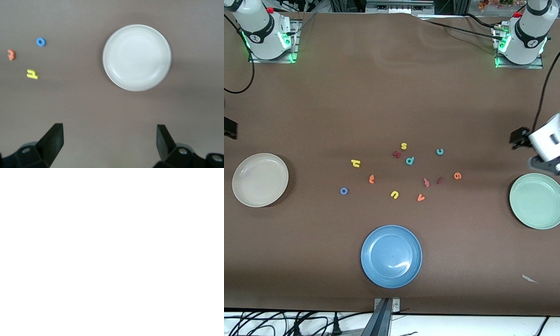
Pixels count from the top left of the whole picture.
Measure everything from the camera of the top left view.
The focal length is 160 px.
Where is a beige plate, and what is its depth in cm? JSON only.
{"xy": [136, 58], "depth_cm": 48.6}
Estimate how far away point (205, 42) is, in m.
0.476
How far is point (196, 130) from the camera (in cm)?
55.2
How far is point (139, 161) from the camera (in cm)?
59.0
